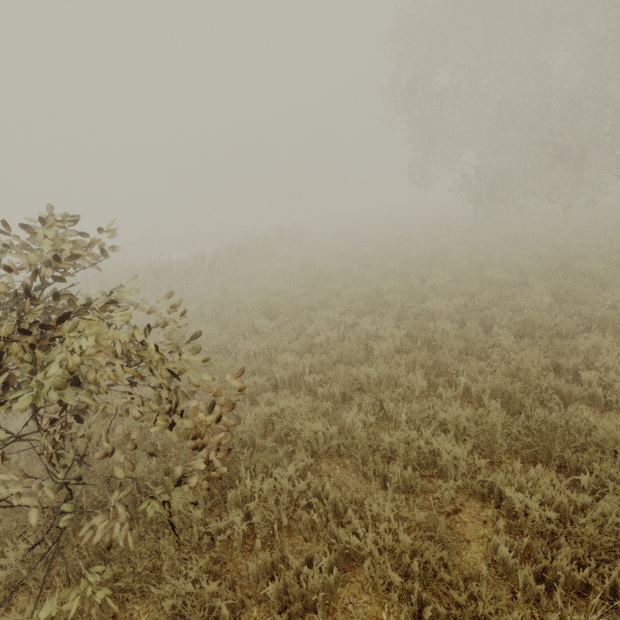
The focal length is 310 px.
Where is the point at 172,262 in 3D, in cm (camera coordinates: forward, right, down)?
(1614, -714, -250)

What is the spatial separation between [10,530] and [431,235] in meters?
21.6

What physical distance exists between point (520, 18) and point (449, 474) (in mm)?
25679

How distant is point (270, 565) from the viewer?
10.1ft

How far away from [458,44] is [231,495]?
29350mm

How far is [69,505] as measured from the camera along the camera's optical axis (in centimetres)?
335

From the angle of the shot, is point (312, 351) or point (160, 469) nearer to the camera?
point (160, 469)

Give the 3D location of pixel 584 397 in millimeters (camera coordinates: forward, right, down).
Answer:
(4762, 4219, 1347)

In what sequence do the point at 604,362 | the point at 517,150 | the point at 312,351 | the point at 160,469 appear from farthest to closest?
the point at 517,150 → the point at 312,351 → the point at 604,362 → the point at 160,469

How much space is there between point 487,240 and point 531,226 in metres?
4.03

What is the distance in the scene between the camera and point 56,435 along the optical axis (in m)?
3.01

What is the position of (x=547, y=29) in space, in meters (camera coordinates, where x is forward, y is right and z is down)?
(18.44, 14.15, -16.68)

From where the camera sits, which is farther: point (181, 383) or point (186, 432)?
point (181, 383)

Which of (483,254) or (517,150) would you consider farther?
(517,150)

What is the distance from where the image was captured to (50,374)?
8.07ft

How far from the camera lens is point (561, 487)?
10.6ft

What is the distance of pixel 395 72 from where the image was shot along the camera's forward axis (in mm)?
23172

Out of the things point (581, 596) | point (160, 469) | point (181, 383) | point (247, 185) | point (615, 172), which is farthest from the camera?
point (247, 185)

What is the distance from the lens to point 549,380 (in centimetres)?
476

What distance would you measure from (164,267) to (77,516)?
42.5 ft
